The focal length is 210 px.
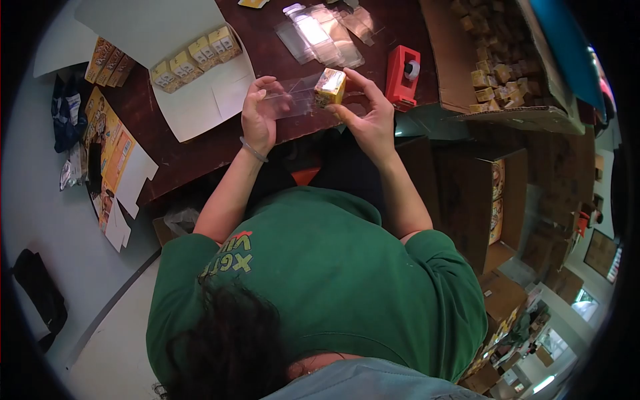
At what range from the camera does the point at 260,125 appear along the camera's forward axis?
303 mm

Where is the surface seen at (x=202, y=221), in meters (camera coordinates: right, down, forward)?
(-0.216, 0.050, 0.348)

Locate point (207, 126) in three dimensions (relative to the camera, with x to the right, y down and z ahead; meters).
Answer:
(-0.233, -0.150, 0.384)

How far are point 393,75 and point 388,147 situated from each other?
8.92 inches

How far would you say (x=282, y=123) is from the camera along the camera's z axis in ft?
1.370

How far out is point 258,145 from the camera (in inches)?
12.72

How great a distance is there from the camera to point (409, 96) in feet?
1.237

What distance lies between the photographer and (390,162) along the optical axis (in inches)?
11.75

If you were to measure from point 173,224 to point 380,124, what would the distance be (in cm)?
75.2

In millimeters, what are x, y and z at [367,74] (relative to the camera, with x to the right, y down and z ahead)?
(122, -283, 408)

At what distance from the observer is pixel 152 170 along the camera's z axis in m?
0.405

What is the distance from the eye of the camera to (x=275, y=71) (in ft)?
1.296

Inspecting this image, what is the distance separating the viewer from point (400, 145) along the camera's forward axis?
0.638m

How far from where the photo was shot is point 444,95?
41.4 centimetres
